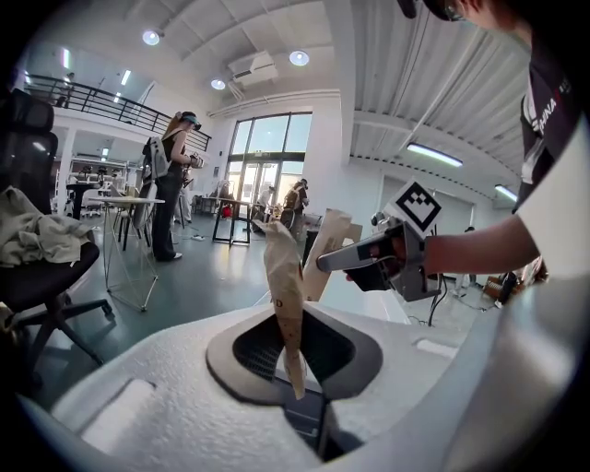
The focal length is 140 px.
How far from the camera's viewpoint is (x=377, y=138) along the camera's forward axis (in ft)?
7.46

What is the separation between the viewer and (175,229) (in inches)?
89.48

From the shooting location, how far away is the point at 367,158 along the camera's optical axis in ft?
10.74

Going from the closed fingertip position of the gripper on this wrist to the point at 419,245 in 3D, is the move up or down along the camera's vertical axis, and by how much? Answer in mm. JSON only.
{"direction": "up", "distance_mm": 40}

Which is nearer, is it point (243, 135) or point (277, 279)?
point (277, 279)

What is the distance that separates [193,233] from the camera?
7.455ft

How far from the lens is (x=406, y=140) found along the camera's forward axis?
1.82m

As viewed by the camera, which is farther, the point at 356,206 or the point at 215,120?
the point at 215,120

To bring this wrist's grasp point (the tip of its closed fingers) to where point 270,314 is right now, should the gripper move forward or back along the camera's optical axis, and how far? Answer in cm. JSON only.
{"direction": "back", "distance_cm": 2.0}

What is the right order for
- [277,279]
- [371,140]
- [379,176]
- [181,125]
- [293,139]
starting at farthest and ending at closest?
[293,139]
[379,176]
[371,140]
[181,125]
[277,279]

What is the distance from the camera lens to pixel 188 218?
2.87 meters

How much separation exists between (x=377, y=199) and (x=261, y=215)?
3.21 metres

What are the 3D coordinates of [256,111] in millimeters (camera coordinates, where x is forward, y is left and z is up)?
(4017, 1340, 4523)

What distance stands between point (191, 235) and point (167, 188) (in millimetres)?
1404

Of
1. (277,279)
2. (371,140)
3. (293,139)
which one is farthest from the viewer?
(293,139)

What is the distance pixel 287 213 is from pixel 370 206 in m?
2.31

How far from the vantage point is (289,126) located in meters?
4.00

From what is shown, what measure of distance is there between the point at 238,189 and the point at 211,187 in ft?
3.75

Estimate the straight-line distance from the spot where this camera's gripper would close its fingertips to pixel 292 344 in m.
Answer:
0.04

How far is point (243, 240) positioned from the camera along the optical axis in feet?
8.31

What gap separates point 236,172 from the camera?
15.532 feet

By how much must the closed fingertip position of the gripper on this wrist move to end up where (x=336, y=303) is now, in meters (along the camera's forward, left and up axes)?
(0.265, -0.120, -0.150)

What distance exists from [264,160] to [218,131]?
2630 mm

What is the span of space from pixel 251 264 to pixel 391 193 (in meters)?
3.94

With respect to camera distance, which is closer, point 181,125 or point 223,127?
point 181,125

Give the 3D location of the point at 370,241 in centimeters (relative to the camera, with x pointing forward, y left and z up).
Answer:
(16.4, -9.7, -0.8)

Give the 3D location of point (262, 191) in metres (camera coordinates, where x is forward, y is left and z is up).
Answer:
(4.576, 1.063, 1.482)
